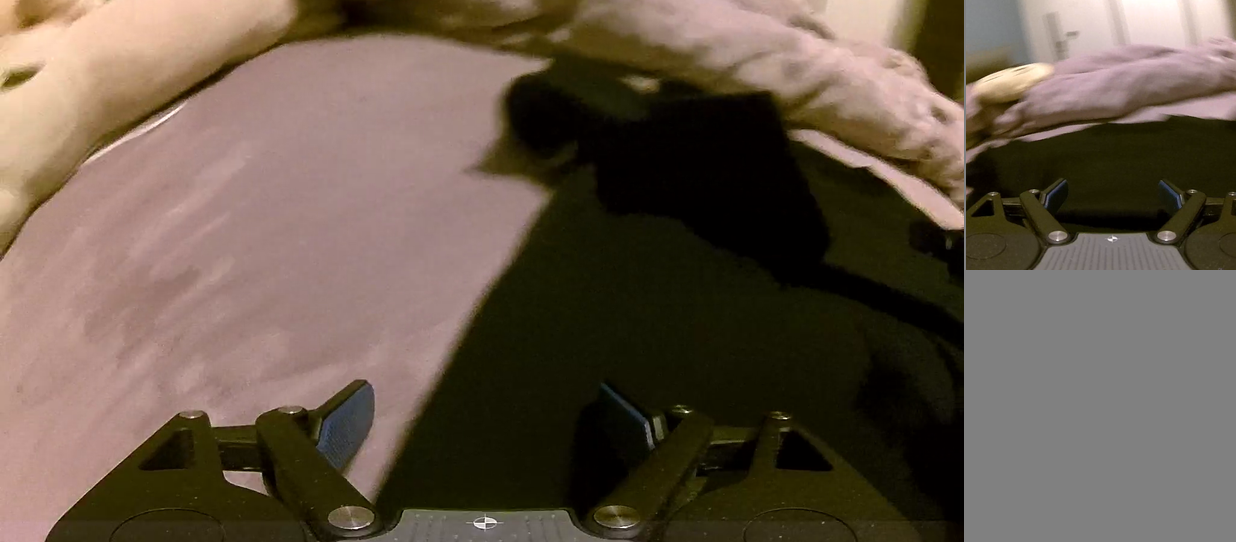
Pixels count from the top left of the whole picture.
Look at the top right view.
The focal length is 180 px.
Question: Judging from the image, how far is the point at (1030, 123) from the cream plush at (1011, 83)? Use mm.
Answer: 162 mm

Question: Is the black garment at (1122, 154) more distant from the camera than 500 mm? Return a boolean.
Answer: false

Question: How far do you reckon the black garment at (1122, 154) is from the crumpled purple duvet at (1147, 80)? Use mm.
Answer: Around 268 mm, point to point.

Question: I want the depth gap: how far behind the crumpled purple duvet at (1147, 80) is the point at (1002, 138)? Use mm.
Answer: 131 mm.

